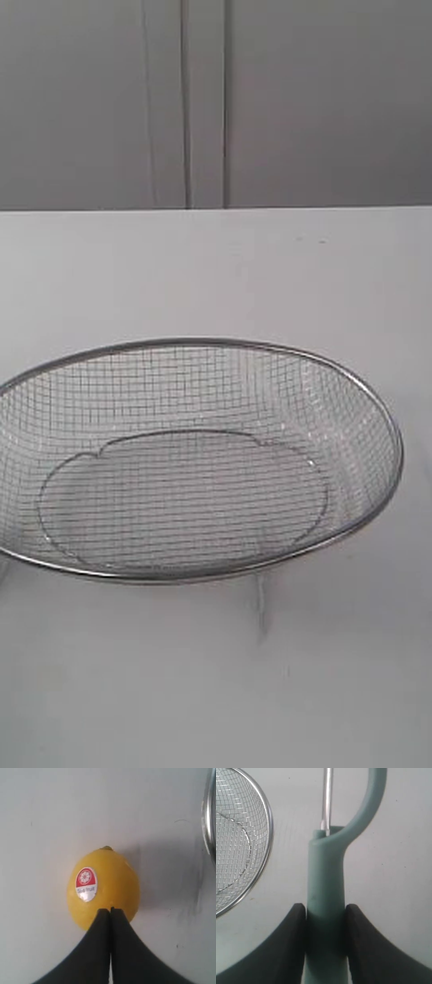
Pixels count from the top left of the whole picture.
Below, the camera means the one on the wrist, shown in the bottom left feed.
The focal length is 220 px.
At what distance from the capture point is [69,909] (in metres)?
0.168

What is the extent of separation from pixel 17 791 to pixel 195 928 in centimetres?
20.7

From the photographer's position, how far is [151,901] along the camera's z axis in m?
0.213

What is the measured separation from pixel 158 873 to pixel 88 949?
14.6cm

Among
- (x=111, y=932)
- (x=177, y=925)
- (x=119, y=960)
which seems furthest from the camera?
(x=177, y=925)

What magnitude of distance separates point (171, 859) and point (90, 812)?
8.8cm

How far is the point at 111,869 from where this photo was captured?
0.500 ft

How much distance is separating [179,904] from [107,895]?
10.1 cm

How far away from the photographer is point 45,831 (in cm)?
18.7

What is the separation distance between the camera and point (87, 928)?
161mm

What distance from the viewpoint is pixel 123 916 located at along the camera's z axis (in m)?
0.106

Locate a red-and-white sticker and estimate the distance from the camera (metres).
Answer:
(86,884), 0.151 metres

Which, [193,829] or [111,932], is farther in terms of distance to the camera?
[193,829]

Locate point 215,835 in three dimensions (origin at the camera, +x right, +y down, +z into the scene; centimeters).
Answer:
(7.0, -2.7, 14.4)

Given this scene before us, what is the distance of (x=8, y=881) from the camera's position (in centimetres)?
18.6

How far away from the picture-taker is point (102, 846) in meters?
0.197

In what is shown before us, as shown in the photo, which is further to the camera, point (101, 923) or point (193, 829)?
point (193, 829)

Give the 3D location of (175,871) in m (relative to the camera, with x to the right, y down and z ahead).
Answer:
(0.065, -0.004, 0.214)
